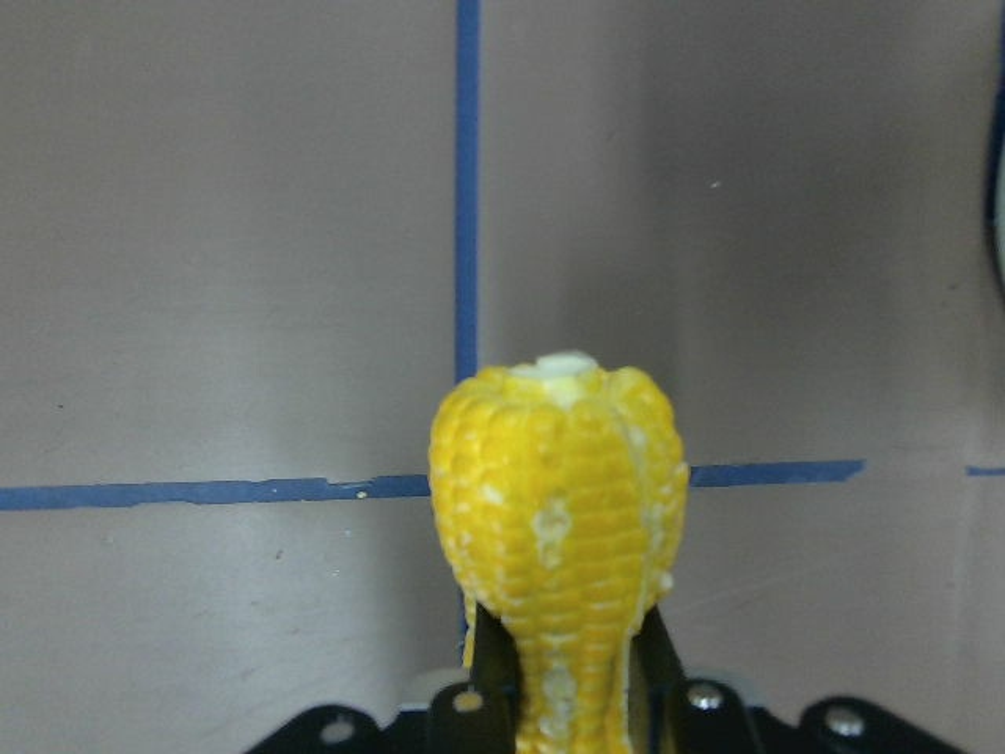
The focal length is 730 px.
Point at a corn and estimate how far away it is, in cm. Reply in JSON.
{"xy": [559, 470], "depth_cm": 14.1}
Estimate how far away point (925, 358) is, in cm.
34.3
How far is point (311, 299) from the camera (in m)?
0.317
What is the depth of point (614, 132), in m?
0.320
